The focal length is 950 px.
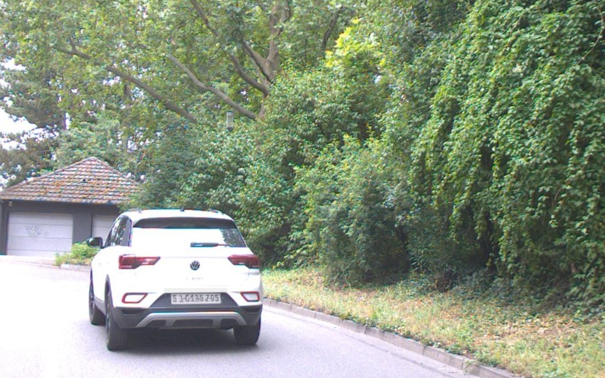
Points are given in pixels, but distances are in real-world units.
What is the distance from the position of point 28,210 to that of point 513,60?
30.6 metres

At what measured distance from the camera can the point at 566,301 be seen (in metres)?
10.8

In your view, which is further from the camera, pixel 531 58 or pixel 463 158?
pixel 463 158

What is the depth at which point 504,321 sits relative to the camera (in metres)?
11.0

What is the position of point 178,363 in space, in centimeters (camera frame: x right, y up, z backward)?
(-130, -174, -997)

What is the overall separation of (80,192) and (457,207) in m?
28.8

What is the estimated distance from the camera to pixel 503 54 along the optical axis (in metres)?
11.2

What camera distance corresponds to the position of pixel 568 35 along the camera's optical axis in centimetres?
1033

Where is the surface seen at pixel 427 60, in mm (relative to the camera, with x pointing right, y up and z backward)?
(1762, 1726, -13314)

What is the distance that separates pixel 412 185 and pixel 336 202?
17.4 ft

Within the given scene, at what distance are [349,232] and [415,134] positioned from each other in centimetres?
346

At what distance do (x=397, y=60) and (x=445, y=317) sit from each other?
4.42 m

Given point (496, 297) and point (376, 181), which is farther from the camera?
point (376, 181)

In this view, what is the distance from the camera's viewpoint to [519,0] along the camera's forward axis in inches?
435

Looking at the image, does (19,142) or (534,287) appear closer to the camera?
(534,287)

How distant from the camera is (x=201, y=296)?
33.0 ft

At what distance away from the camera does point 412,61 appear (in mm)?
13993

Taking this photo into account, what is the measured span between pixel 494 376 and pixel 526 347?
657mm

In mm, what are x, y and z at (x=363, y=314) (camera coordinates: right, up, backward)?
(861, -1679, -13286)

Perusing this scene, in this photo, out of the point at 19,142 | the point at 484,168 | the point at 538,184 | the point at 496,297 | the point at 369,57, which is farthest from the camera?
the point at 19,142

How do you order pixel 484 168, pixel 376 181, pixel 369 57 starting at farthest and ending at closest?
pixel 369 57
pixel 376 181
pixel 484 168

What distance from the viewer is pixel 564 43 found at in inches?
403

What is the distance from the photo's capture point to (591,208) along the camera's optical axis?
39.5 feet
